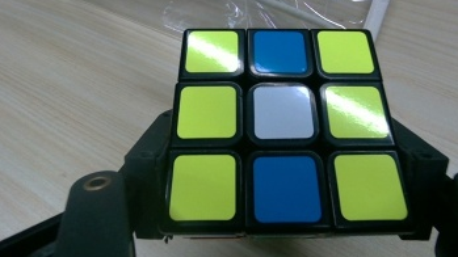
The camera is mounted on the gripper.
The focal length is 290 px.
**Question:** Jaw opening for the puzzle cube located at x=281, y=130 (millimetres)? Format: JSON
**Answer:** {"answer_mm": 50}

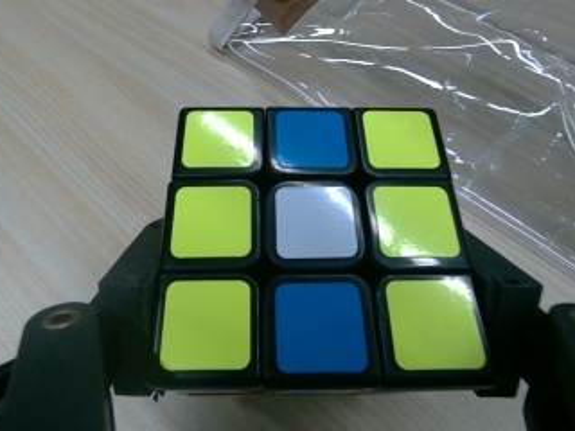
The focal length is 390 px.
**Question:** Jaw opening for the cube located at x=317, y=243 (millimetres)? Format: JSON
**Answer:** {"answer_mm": 49}

